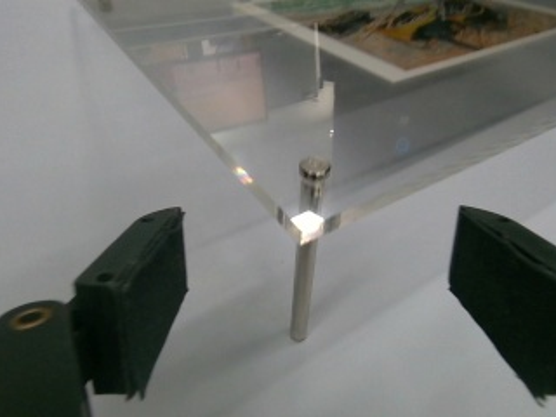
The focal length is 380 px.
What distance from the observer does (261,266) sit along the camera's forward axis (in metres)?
0.148

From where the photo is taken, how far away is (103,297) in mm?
62

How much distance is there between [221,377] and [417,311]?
0.258 feet

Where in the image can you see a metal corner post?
[304, 261]

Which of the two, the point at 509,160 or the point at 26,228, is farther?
the point at 509,160

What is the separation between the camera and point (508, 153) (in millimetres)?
220

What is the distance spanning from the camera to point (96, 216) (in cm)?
15.0

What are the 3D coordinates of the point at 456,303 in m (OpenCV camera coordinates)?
(0.072, 0.038, 0.153)

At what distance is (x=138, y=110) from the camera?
0.622ft

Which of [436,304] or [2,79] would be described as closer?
[436,304]

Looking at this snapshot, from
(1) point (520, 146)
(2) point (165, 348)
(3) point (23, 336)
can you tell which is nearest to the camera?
(3) point (23, 336)

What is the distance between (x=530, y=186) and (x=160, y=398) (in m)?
0.208

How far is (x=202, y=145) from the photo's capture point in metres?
0.183

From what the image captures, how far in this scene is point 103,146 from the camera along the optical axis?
0.172 meters

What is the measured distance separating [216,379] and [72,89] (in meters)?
0.159

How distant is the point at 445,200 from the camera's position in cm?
18.7

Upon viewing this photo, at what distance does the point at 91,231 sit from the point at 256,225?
0.065 meters

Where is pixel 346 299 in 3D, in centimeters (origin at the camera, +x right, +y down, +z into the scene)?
(2.6, 3.5, 14.6)
